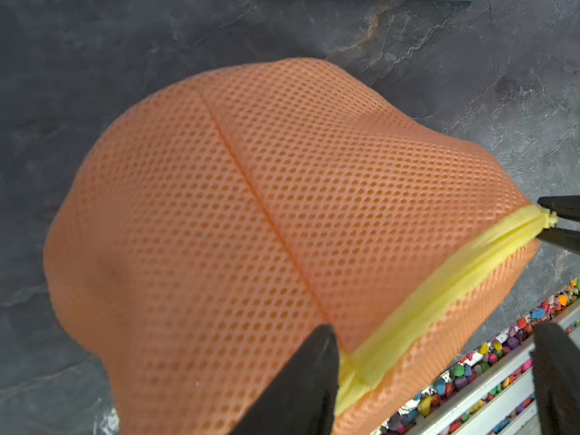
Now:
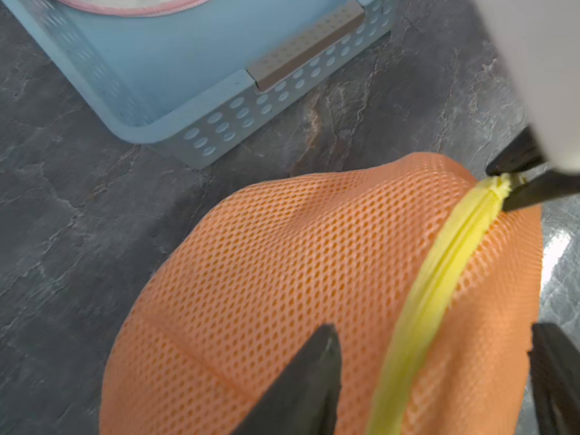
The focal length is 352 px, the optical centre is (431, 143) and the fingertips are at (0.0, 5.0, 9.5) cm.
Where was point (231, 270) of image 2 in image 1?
[300, 120]
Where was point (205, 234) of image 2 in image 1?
[287, 74]
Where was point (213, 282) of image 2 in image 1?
[281, 118]
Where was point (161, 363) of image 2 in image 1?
[204, 147]
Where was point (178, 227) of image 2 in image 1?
[202, 26]
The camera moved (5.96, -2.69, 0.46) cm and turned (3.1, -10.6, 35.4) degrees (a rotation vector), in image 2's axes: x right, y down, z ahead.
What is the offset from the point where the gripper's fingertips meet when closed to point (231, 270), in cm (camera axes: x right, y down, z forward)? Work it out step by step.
Match in image 1: (300, 120)
Lens distortion: small
Corrected for the turn = (300, 120) rotated by (-3.1, 10.6, -35.4) degrees = (382, 196)
Disparity in x = 382 - 231 = 151 px
Pixels from centre = 382 - 431 = -49 px
Depth = (focal length * move right - pixels from centre * move ahead) / disparity = (352 * 5.96 - (-49) * 0.46) / 151 = (2097.92 - (-22.54)) / 151 = 2120.46 / 151 = 14.0 cm
Right of the camera: about -8.0 cm
Down from the camera: about 4.8 cm
From the fingertips = (right, down, depth) - fingertips = (-8.0, 4.8, 14.0) - (0.0, 5.0, 9.5) = (-8.0, -0.2, 4.5) cm
Between the fingers? no
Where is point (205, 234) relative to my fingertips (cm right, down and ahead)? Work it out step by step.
Match in image 1: (287, 74)
Lens distortion: small
Corrected for the turn = (287, 74) rotated by (-3.1, 10.6, -35.4) degrees = (348, 167)
Disparity in x = 348 - 205 = 143 px
Pixels from centre = 348 - 431 = -83 px
Depth = (focal length * move right - pixels from centre * move ahead) / disparity = (352 * 5.96 - (-83) * 0.46) / 143 = (2097.92 - (-38.18)) / 143 = 2136.1 / 143 = 14.9 cm
Right of the camera: about -9.6 cm
Down from the camera: about 3.7 cm
From the fingertips = (right, down, depth) - fingertips = (-9.6, 3.7, 14.9) - (0.0, 5.0, 9.5) = (-9.6, -1.3, 5.4) cm
Between the fingers? no
